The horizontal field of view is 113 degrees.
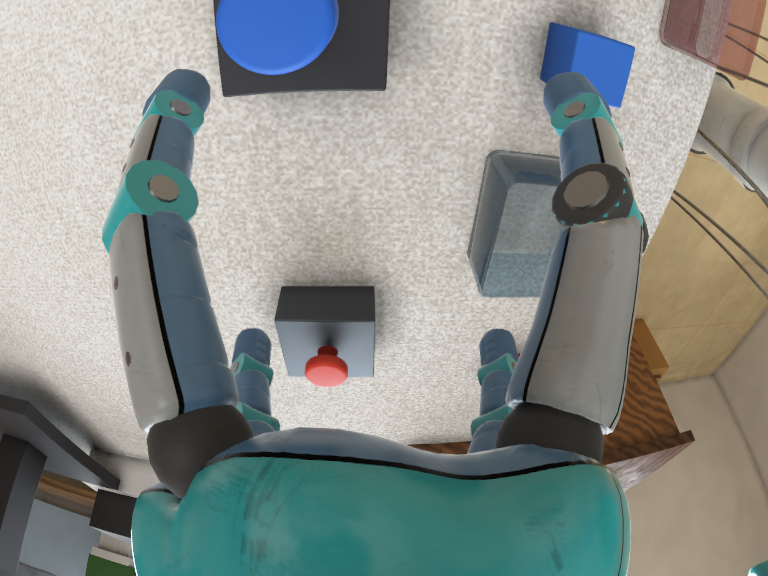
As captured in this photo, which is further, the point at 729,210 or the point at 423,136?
the point at 729,210

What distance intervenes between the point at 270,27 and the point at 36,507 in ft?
8.53

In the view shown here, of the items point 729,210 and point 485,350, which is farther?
point 729,210

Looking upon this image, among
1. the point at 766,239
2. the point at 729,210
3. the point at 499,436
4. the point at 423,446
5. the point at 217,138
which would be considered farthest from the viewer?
the point at 766,239

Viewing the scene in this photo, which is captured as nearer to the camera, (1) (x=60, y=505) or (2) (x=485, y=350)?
(2) (x=485, y=350)

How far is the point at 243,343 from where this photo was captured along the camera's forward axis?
5.81 inches

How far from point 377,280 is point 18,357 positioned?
711mm

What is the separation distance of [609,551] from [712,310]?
2.55m

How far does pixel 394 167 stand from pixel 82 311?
455 millimetres

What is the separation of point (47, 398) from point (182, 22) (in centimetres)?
82.7

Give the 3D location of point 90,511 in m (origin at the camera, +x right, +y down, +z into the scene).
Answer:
(-1.578, 1.201, 1.423)

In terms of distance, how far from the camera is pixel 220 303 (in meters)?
0.42

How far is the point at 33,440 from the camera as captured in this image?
1.773 ft

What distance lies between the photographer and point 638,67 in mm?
247

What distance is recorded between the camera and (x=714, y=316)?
1.76 m

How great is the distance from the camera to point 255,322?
1.456 ft

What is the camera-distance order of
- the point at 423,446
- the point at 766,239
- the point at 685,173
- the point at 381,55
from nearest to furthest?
the point at 381,55, the point at 423,446, the point at 685,173, the point at 766,239

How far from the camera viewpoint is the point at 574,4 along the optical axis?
217 mm

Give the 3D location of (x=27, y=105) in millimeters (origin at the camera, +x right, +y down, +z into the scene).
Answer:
(-342, -175, 231)

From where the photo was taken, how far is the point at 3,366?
52.6 cm

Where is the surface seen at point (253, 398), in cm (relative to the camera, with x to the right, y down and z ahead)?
(-4.4, 3.7, 12.3)

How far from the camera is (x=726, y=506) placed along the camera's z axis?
149.6 centimetres

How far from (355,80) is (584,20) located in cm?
19.6
